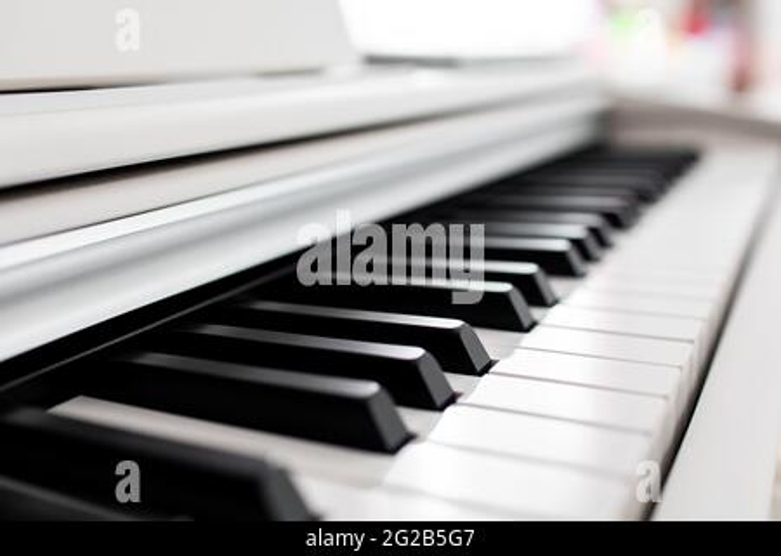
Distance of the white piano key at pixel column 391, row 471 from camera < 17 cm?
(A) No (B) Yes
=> A
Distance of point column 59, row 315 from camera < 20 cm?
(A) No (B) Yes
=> A
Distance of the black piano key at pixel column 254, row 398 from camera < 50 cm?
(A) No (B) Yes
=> B
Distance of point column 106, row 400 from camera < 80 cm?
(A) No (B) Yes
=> B
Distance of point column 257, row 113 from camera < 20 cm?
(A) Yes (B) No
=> B
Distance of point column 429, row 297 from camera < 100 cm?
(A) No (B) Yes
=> B
